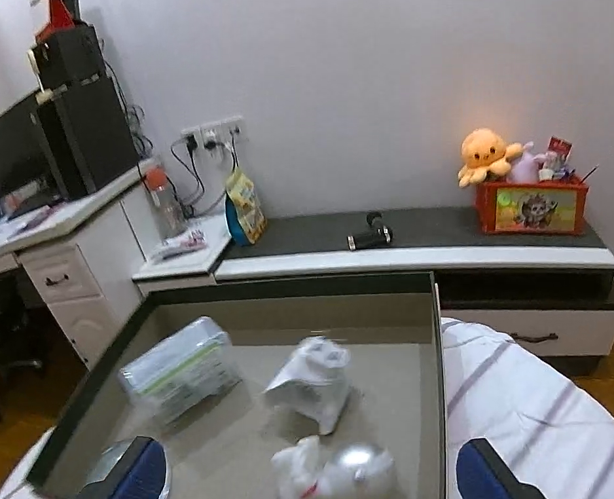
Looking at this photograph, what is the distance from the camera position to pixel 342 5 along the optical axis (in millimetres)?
1076

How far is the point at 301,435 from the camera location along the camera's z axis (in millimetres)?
267

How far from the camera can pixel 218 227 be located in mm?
1380

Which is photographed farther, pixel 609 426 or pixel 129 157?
pixel 129 157

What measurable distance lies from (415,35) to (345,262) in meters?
0.732

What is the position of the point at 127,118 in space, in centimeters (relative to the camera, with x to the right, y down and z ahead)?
(-66.1, -52.3, 136.7)

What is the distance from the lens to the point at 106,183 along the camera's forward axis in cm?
122.1

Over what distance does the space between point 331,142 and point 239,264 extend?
0.497 meters

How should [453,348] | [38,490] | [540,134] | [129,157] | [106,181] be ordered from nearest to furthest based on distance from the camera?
1. [38,490]
2. [453,348]
3. [540,134]
4. [106,181]
5. [129,157]

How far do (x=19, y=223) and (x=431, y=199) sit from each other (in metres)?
1.488

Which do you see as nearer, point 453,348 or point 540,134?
point 453,348

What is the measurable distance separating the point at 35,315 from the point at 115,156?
1.368m

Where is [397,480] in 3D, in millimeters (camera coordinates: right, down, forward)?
(58, 142, 218)

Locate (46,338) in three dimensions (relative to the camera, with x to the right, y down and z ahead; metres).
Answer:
(-1.451, 0.419, 1.875)

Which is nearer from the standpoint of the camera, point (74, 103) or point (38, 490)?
point (38, 490)

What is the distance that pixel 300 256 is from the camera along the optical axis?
1.172m

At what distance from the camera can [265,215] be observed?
4.844 feet

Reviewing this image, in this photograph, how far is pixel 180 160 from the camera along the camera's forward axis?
141.8 centimetres

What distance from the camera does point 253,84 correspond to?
1.253 meters

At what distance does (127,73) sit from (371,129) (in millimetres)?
897

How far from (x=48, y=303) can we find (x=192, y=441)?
3.878 feet

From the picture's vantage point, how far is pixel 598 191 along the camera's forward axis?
3.727ft

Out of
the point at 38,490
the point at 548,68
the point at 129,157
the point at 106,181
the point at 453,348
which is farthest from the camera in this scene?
the point at 129,157
